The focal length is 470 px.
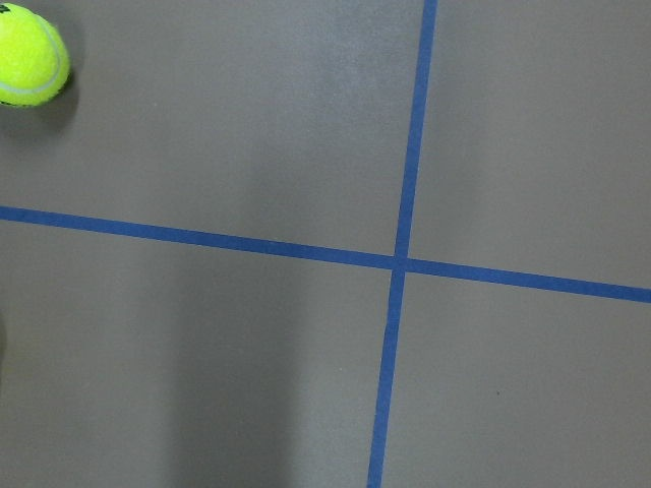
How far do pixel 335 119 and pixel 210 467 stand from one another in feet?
0.903

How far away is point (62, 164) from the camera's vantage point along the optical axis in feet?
1.166

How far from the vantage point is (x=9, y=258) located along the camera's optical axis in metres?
0.352

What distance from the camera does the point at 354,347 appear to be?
0.348 m

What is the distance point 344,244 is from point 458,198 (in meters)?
0.092

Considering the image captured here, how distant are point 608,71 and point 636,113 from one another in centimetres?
3.8

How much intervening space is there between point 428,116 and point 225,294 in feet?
0.669

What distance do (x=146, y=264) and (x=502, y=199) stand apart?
10.69 inches

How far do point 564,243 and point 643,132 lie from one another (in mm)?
105

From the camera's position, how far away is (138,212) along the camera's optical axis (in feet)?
1.161

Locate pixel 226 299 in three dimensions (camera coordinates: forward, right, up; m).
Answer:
(0.351, -0.074, -0.043)

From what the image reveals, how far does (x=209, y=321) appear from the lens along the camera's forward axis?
35.0cm

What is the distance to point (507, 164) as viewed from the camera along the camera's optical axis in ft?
1.160

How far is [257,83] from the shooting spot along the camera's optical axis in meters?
0.358

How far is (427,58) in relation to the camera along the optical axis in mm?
358

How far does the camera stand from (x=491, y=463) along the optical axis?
1.127ft

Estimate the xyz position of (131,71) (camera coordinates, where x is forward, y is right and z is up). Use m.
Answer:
(0.358, -0.148, 0.130)

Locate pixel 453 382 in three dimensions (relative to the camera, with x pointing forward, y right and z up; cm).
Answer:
(34.6, 9.4, -10.4)
